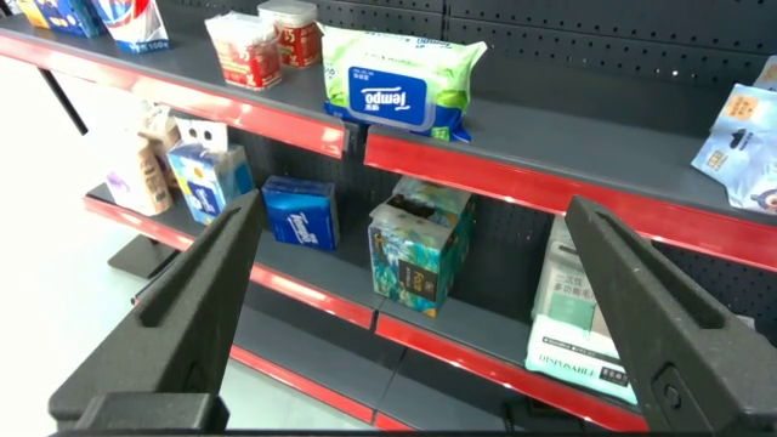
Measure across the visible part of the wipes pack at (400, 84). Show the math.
True size ≈ 16.9 cm
Endpoints: (326, 76), (468, 92)
Size in pixels = sqrt((468 - 326)^2 + (92 - 76)^2) = 143 px
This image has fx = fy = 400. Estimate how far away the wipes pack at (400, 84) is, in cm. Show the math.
Distance = focal length * true size / size in pixels = 400 * 16.9 / 143 = 47.3 cm
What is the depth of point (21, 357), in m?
1.499
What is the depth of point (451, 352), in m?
0.729
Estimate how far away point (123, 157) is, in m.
0.952
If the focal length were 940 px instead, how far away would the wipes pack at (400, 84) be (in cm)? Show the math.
Distance = focal length * true size / size in pixels = 940 * 16.9 / 143 = 111.1 cm
